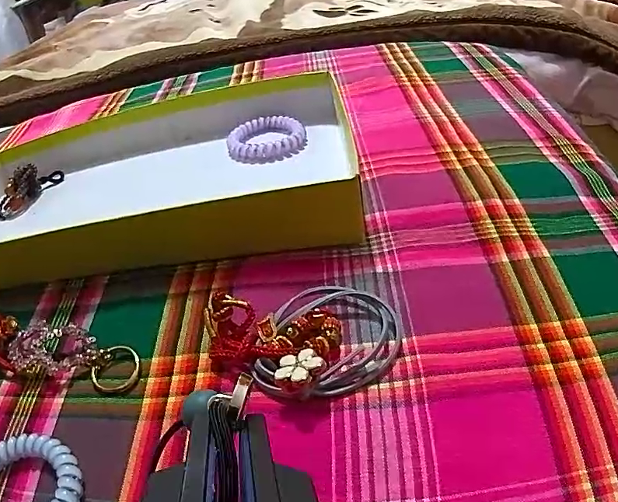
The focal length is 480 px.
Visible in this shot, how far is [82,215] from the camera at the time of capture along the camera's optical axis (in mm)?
274

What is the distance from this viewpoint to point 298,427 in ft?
0.485

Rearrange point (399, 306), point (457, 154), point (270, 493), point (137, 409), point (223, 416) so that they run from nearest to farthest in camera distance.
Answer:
point (270, 493) → point (223, 416) → point (137, 409) → point (399, 306) → point (457, 154)

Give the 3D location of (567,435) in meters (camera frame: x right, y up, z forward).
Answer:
(0.086, -0.055, 0.131)

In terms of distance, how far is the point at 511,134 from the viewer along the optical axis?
27.7 centimetres

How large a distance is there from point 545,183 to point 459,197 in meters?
0.053

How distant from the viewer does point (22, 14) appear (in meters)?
2.026

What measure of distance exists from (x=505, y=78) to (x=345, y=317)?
0.275 metres

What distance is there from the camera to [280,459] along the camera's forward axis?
5.48 inches

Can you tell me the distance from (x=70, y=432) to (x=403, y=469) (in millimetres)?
121

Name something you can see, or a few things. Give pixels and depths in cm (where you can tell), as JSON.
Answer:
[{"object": "light-blue coil tie", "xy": [21, 500]}, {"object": "teal bead", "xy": [200, 402], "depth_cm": 11.4}]

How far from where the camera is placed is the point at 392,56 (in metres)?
0.411

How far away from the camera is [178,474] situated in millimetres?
81

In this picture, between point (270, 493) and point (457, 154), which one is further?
point (457, 154)

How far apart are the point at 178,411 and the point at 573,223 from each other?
197 millimetres

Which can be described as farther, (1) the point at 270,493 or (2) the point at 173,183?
(2) the point at 173,183

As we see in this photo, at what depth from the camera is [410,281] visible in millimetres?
194

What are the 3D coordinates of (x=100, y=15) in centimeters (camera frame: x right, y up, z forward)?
(-68.4, 85.6, 142.9)
